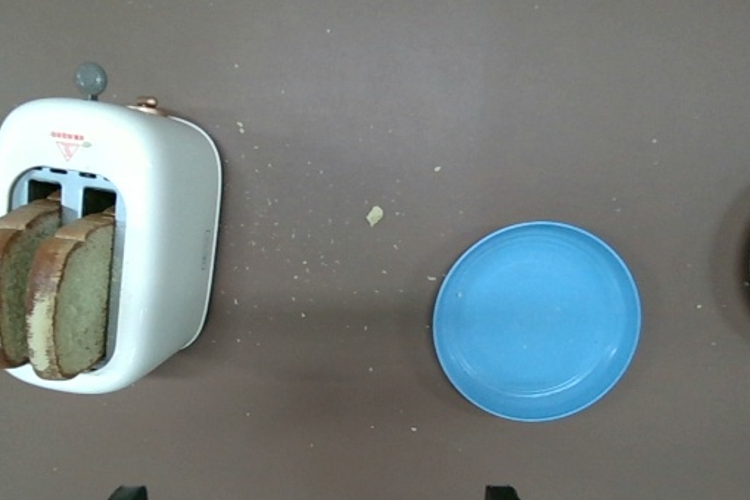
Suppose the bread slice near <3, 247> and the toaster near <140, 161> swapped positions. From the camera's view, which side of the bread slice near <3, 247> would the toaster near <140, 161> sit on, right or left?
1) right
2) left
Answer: 2)
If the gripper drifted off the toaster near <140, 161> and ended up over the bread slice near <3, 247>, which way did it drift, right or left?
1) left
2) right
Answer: 1)
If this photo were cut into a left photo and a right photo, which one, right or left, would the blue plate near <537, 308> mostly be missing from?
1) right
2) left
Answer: 2)
